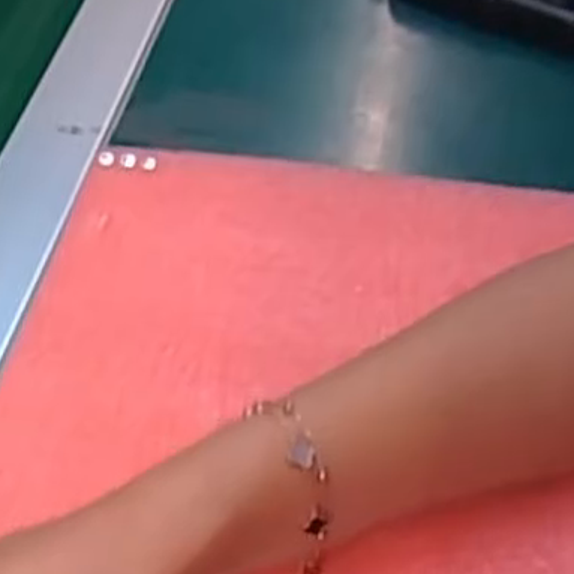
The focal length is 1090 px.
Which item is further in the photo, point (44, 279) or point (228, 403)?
point (44, 279)

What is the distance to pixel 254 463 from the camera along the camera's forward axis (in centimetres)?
26.6

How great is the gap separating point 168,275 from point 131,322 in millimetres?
24

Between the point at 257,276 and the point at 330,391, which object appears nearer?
the point at 330,391

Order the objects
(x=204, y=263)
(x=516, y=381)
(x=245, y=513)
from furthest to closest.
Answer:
(x=204, y=263) → (x=516, y=381) → (x=245, y=513)

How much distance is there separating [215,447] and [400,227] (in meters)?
0.158

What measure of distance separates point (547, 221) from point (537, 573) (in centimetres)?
14.6

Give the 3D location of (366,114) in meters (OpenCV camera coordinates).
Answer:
(0.036, -0.078, 0.491)

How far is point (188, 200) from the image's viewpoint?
41.4 centimetres

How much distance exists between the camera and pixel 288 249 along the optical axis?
1.301 ft

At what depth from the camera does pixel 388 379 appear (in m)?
0.282

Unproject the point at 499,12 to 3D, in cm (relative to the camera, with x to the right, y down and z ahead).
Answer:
(9.8, -12.6, 49.7)

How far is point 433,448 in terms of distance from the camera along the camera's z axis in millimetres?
288

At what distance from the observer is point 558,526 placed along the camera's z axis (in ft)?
1.049

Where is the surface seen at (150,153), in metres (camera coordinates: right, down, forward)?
(-0.053, -0.052, 0.431)

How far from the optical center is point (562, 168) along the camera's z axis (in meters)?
0.518

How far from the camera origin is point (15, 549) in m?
0.254

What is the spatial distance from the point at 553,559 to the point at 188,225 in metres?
0.179

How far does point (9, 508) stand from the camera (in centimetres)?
33.1

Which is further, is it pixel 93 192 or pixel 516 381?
pixel 93 192

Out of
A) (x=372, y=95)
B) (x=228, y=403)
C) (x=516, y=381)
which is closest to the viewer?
(x=516, y=381)

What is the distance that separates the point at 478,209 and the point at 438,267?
0.033 metres

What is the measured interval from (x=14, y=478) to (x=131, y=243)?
0.103m
